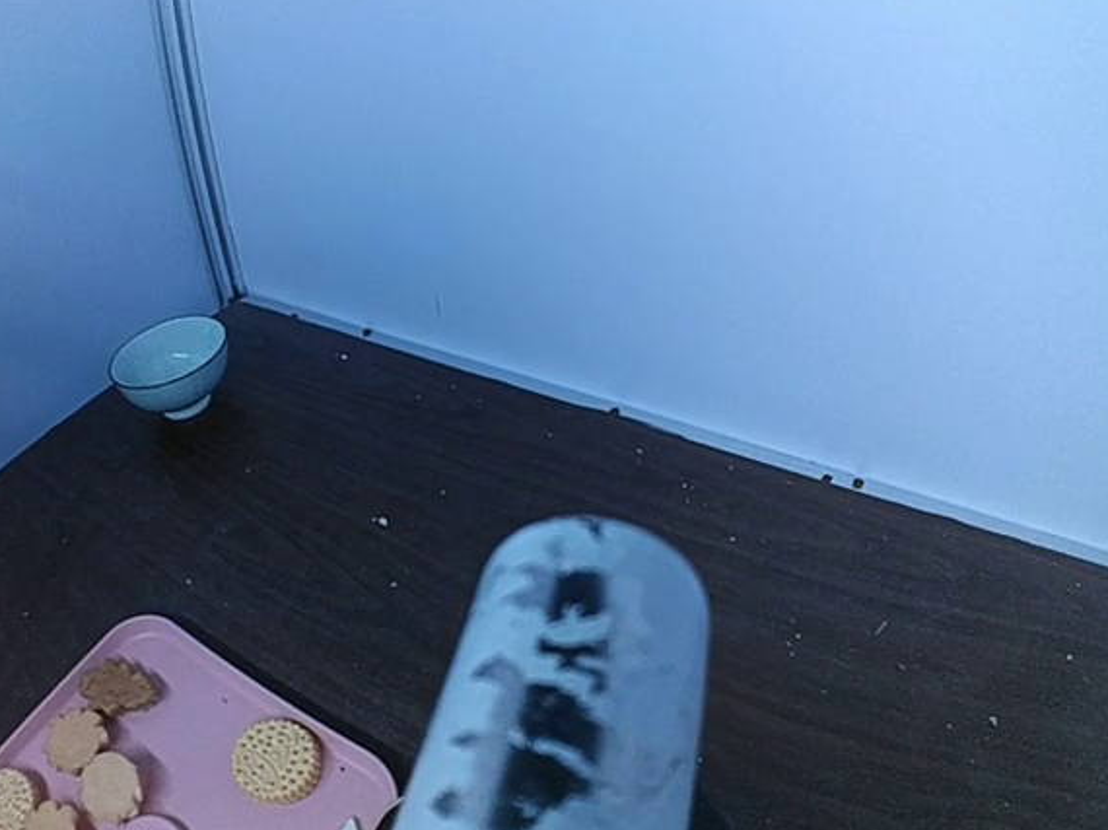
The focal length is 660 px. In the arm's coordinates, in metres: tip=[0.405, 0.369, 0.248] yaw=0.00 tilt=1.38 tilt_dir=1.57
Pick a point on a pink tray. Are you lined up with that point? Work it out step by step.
Pink tray: at (181, 739)
Going straight down, the gripper lands: below the image
Error right in the image ≈ -0.211 m
Error up in the image ≈ 0.086 m
Image right, in the arm's axes = (cos(yaw), sin(yaw)) = (cos(0.00), sin(0.00)) = (1.000, 0.000)
Image up, in the arm's axes = (-sin(yaw), cos(yaw)) = (0.000, 1.000)
Move = error right × image right + error up × image up = -0.211 × (1.000, 0.000) + 0.086 × (0.000, 1.000) = (-0.211, 0.086) m
Goal = tip + move = (0.405, 0.369) + (-0.211, 0.086) = (0.194, 0.455) m
Length of the move = √((-0.211)² + 0.086²) = 0.228 m
Lined up (within 0.02 m)? 0.228 ≥ 0.02, so no
